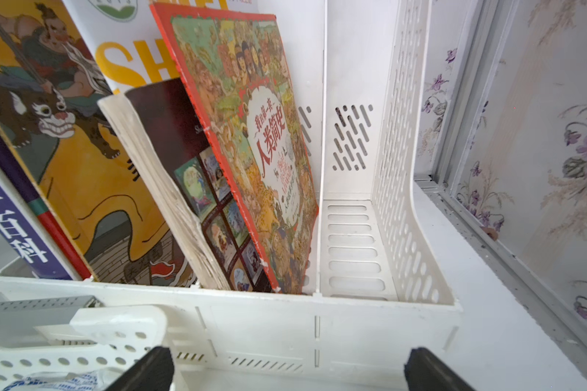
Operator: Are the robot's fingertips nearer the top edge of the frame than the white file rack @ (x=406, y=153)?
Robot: no
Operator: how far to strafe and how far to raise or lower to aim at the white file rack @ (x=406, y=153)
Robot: 0.119 m right, then 0.033 m up
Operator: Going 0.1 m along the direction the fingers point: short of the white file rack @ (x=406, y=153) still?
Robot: yes
